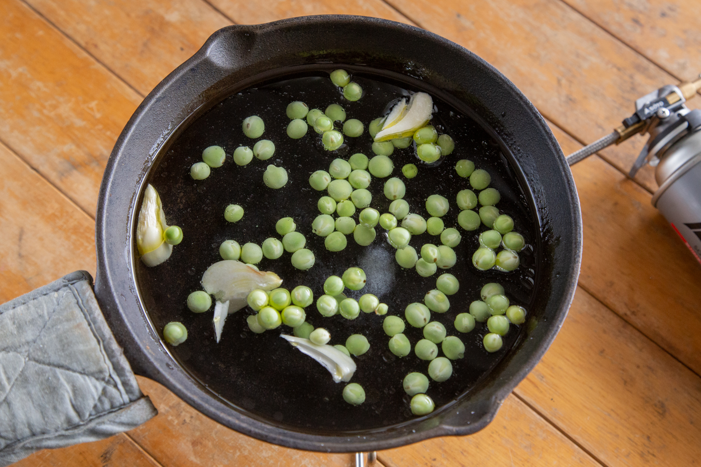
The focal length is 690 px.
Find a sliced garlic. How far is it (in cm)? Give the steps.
Position in the image: (152, 229)
Endpoints: (149, 183), (154, 265)
Size in the image = √((154 - 149)² + (265 - 183)²) = 82 px
Physical size ≈ 3.6 cm
Depth = focal length · physical size / size in the image = 690 · 3.6 / 82 = 30.3 cm
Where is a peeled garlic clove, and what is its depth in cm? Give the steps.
Position in the image: (236, 282)
Endpoints: (202, 282), (282, 282)
Size in the image = 282 - 202 = 80 px
Physical size ≈ 3.5 cm
Depth = focal length · physical size / size in the image = 690 · 3.5 / 80 = 30.2 cm
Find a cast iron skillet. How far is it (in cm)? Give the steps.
Position in the image: (371, 50)
Endpoints: (102, 187), (578, 215)
Size in the image = √((578 - 102)² + (215 - 187)²) = 477 px
Physical size ≈ 20.5 cm
Depth = focal length · physical size / size in the image = 690 · 20.5 / 477 = 29.7 cm
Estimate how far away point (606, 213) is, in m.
0.36
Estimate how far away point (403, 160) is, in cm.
32.3
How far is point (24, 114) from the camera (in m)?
0.36
